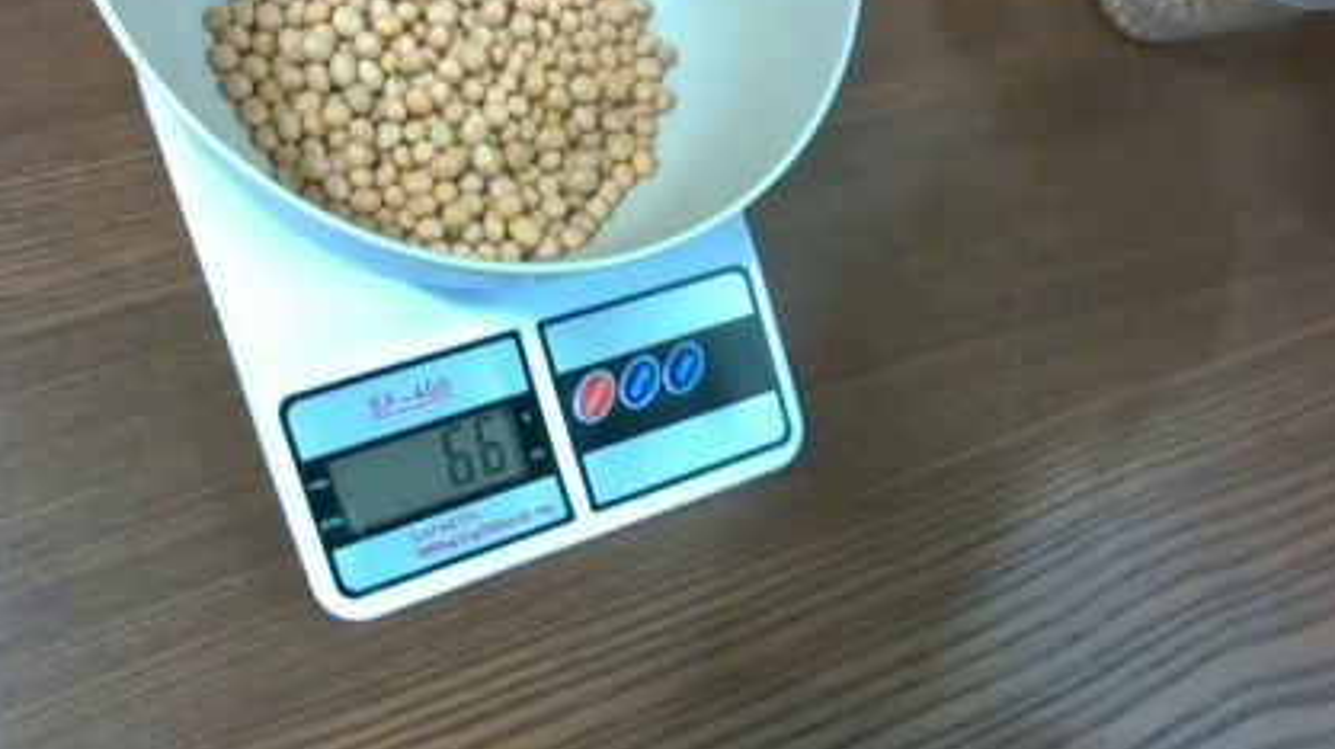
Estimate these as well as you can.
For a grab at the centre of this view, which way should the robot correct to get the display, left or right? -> left
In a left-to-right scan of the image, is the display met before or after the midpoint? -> before
